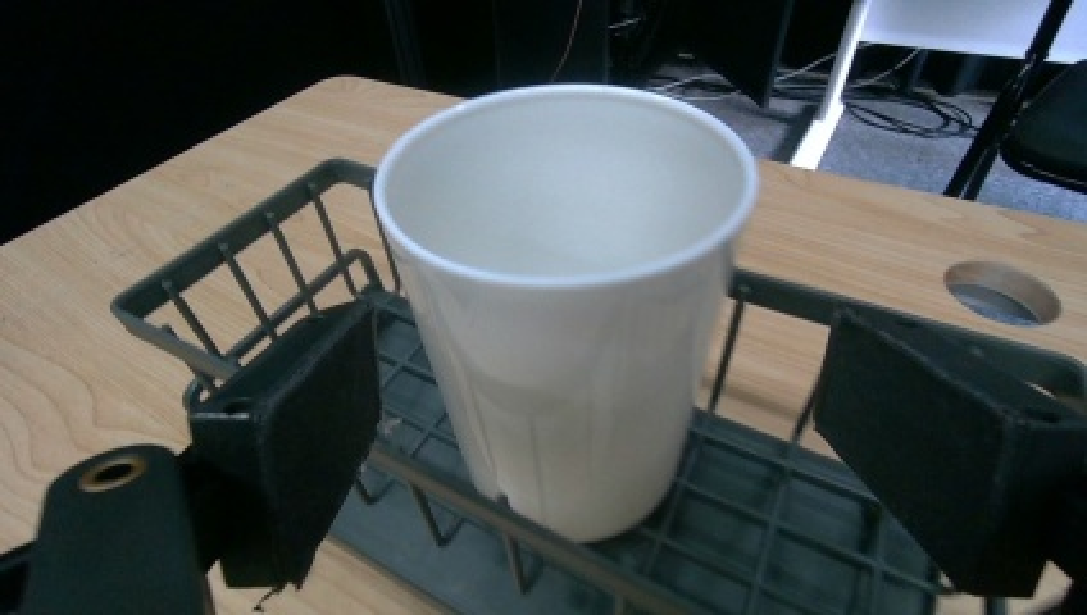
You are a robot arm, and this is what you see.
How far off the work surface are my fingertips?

The tips are 12 cm up.

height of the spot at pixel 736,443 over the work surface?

Its height is 4 cm.

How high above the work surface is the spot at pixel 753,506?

It's 3 cm up.

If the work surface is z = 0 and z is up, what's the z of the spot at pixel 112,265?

It's 0 cm up.

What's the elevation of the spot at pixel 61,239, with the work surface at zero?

It's 0 cm up.

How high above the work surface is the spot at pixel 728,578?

It's 3 cm up.

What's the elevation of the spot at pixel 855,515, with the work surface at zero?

Its height is 3 cm.

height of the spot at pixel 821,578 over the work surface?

It's 3 cm up.

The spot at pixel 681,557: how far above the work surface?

It's 3 cm up.

